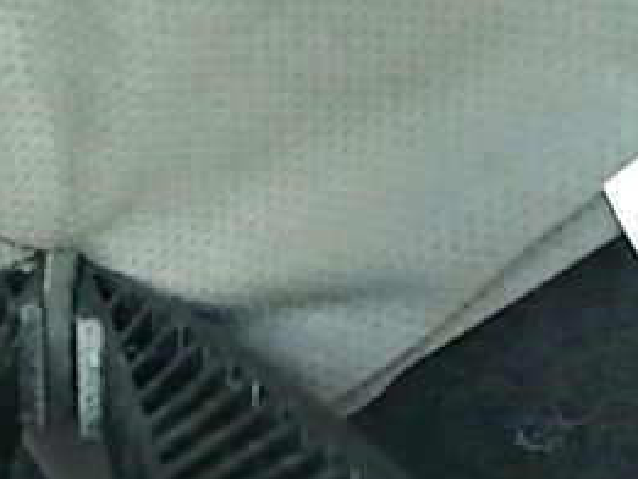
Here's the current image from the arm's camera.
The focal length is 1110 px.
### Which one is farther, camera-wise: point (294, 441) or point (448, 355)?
Point (448, 355)

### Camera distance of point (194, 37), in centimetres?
13.7 cm

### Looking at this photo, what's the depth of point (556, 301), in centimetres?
14.9 cm

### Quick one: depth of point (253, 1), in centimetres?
13.6 cm

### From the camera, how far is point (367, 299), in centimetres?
15.5 cm

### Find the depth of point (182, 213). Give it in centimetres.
14.7 cm

